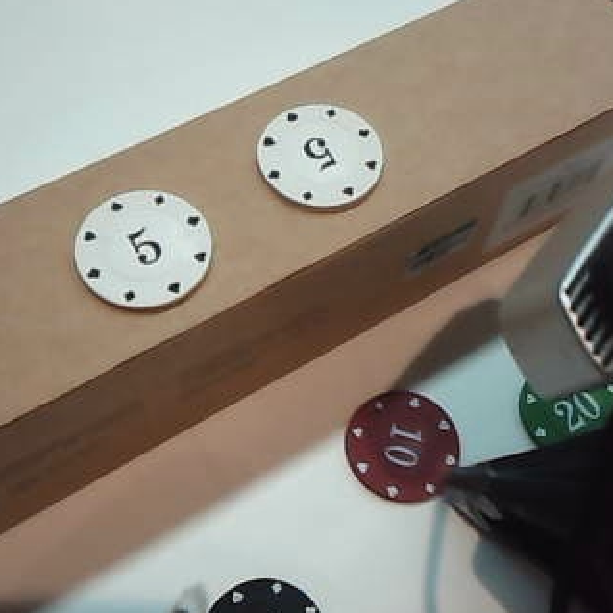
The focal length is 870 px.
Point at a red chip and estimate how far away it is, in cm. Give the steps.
Position in the image: (402, 441)
Edge pixels: (374, 490), (428, 400)
Apparent size = sqrt((428 - 374)^2 + (490 - 400)^2) = 105 px
Real size ≈ 3.7 cm
Depth = focal length * real size / apparent size = 870 * 3.7 / 105 = 30.7 cm
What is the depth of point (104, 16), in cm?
38.0
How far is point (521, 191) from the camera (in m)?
0.292
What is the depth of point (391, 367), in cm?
30.7
